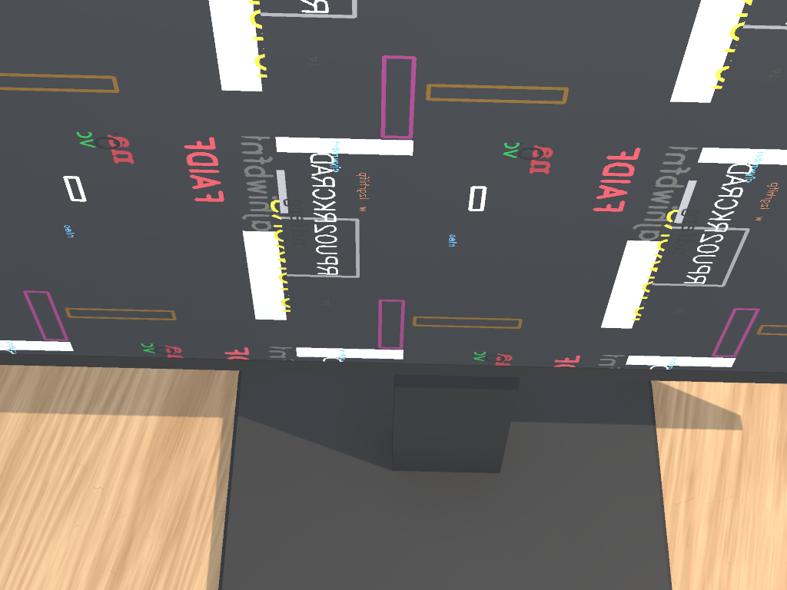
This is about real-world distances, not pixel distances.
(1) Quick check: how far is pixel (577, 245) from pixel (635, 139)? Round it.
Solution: 6cm
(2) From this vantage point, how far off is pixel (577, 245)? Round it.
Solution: 46cm
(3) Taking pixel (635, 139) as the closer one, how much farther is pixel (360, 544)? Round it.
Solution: 22cm
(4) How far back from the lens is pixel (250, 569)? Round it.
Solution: 62cm
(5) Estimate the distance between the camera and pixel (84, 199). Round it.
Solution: 44cm
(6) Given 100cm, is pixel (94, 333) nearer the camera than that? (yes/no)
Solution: yes
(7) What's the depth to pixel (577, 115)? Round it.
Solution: 39cm
